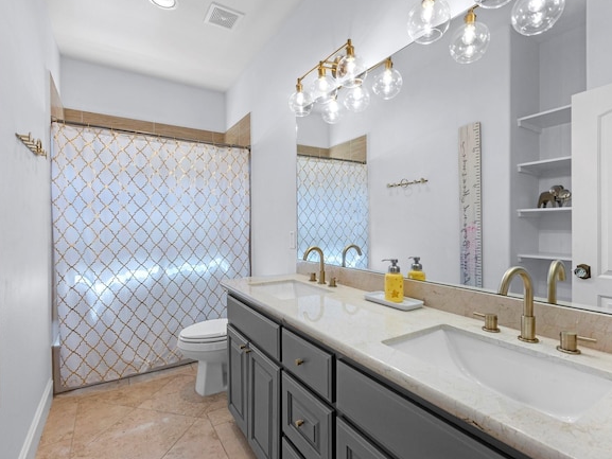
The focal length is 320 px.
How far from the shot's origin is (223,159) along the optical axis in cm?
273

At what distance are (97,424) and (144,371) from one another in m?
0.61

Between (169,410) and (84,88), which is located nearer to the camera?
(169,410)

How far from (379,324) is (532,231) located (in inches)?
22.0

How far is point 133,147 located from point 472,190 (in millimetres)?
2334

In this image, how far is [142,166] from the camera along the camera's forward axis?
95.7 inches

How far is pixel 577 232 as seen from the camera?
0.90 metres

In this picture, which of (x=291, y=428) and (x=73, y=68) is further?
(x=73, y=68)

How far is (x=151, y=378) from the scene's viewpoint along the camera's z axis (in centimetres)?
244

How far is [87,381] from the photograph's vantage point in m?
2.30

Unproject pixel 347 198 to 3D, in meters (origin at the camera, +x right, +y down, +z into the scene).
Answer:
(0.22, -0.17, 1.72)

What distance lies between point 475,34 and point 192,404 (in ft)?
8.10

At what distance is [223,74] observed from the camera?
297 cm

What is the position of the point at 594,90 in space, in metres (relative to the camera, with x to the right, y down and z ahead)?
(0.79, -0.38, 0.86)

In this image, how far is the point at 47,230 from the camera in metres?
2.03

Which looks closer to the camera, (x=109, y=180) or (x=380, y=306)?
(x=380, y=306)

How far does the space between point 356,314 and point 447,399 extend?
568 millimetres

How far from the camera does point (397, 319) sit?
1108 millimetres

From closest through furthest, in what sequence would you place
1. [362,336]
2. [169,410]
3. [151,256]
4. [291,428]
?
1. [362,336]
2. [291,428]
3. [169,410]
4. [151,256]

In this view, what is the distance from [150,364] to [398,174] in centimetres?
235

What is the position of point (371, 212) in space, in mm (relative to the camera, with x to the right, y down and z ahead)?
(324, -85, 1568)

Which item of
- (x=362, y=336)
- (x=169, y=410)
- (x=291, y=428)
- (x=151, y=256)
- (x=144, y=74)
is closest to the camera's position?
(x=362, y=336)

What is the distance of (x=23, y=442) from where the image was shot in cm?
145
